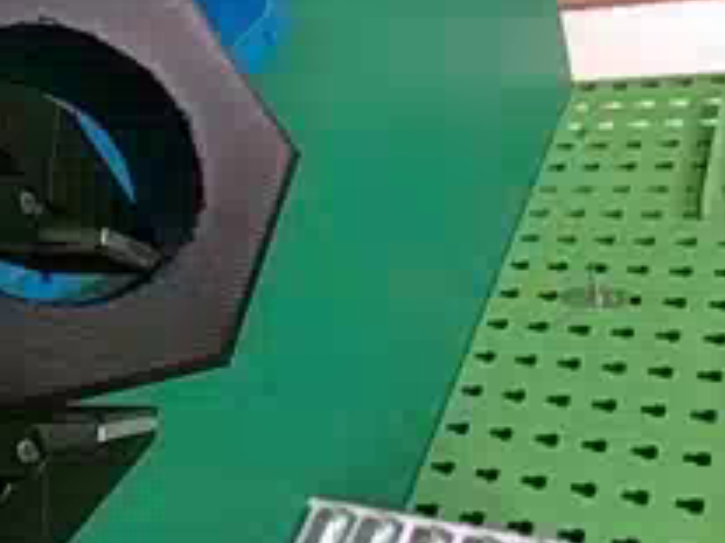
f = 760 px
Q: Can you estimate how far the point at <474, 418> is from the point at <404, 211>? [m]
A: ~0.236 m
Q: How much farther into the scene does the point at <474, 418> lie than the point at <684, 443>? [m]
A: ~0.115 m
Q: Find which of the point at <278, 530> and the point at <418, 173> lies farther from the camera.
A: the point at <418, 173>
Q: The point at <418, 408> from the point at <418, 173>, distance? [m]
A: ~0.238 m
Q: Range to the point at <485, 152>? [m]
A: ~0.911 m
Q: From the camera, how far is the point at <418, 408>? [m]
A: ~0.767 m
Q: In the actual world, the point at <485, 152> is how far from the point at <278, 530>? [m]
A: ~0.521 m
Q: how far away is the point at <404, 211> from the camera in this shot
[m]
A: ~0.746 m
